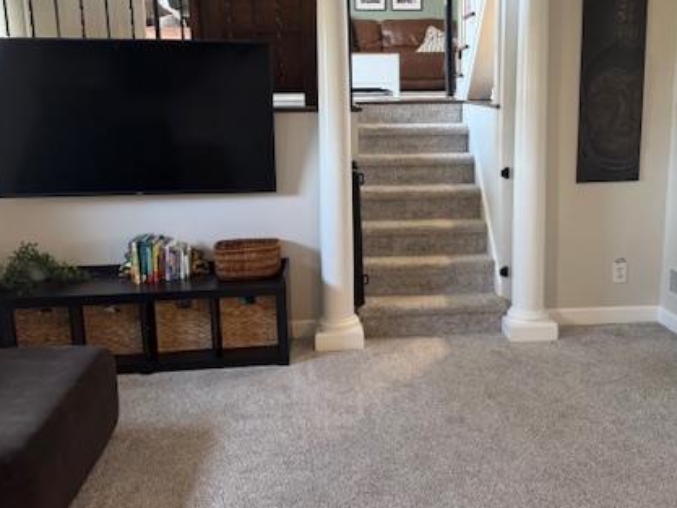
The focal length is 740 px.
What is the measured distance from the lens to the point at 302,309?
442cm

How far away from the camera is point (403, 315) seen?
4.31 m

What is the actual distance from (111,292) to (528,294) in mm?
2249

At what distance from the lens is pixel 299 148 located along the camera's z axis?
4.17 meters

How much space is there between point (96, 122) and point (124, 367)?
1.28 m

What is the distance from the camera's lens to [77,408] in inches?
107

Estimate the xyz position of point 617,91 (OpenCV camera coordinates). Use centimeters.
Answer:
(160, -93, 409)

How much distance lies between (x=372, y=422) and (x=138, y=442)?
38.4 inches

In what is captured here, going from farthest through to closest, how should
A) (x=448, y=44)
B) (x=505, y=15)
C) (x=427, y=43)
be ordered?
1. (x=427, y=43)
2. (x=448, y=44)
3. (x=505, y=15)

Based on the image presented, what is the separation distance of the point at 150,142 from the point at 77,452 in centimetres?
185

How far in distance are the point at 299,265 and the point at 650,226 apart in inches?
82.9

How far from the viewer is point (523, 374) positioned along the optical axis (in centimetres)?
370

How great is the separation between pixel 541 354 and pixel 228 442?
1772mm

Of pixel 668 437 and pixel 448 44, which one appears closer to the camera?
pixel 668 437

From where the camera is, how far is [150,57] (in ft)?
12.7

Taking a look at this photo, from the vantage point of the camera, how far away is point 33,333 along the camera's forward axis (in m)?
3.92

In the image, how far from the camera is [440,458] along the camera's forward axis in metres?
2.90

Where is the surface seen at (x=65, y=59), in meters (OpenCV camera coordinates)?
(-1.38, -0.99, 3.86)

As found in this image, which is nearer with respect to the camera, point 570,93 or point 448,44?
point 570,93

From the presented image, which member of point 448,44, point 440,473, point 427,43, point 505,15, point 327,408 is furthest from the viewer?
point 427,43

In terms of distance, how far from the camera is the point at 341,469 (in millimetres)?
2861

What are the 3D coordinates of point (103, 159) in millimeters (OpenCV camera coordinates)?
(-1240, -502, 4032)

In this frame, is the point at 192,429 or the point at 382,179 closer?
the point at 192,429
